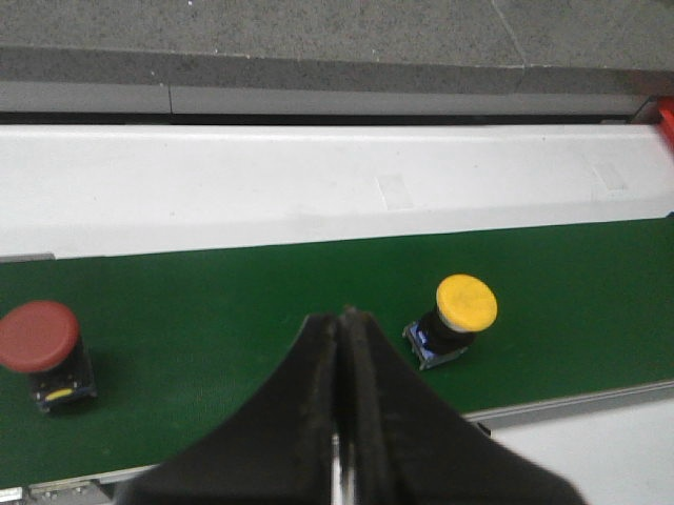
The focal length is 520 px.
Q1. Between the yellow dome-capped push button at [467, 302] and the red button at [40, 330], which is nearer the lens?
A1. The red button.

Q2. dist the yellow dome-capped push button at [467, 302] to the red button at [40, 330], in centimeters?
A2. 23.0 centimeters.

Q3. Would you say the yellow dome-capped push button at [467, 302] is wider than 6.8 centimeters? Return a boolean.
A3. False

